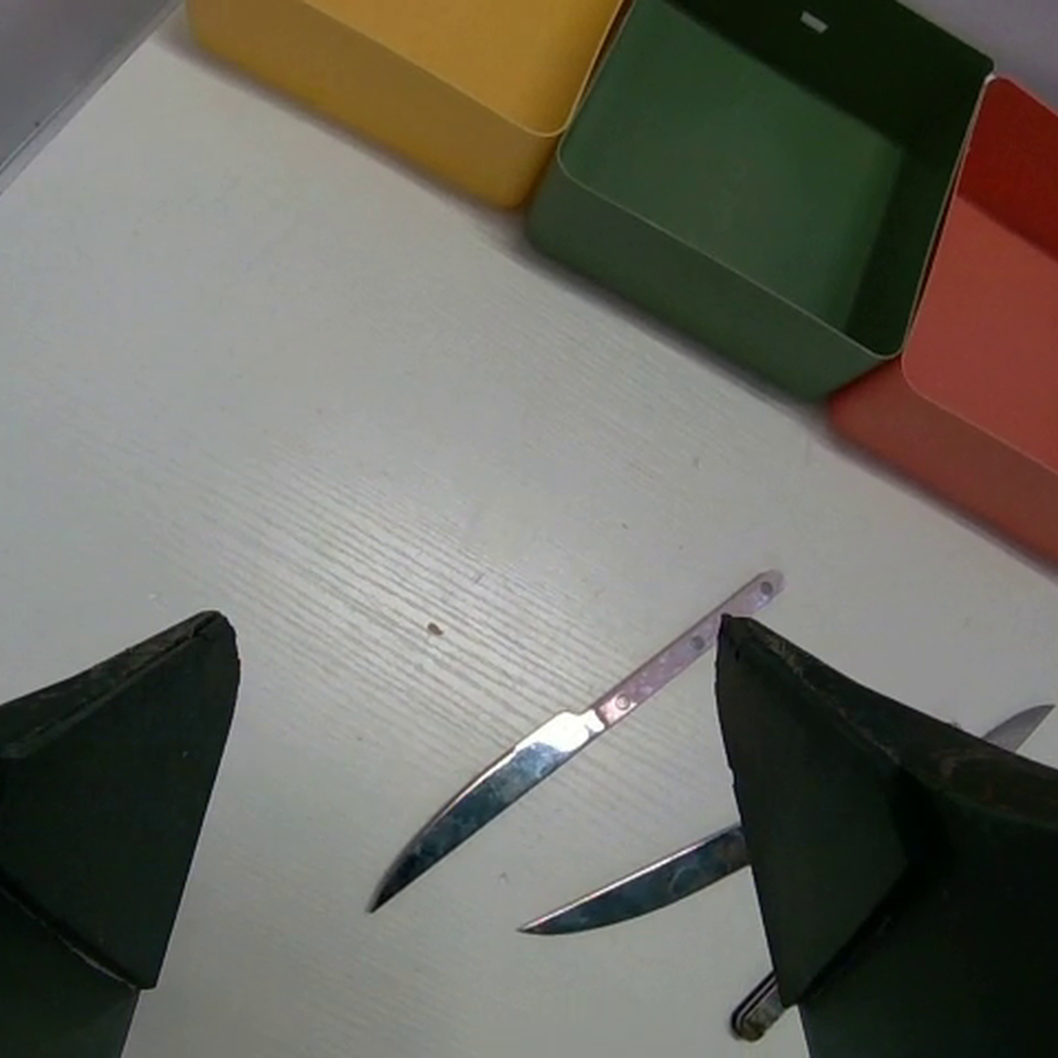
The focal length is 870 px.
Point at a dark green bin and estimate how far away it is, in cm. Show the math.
Position in the image: (752, 170)
Endpoints: (599, 73), (933, 243)
Apparent size = sqrt((933 - 599)^2 + (243 - 73)^2) = 375 px
True size ≈ 19.5 cm
Distance = focal length * true size / apparent size = 870 * 19.5 / 375 = 45.2 cm
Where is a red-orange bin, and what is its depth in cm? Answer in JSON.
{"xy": [1052, 395], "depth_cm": 49.4}
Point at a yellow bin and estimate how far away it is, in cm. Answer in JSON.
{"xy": [455, 98], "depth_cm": 37.0}
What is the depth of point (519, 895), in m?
0.350
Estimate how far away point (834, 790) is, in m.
0.095
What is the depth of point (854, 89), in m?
0.490
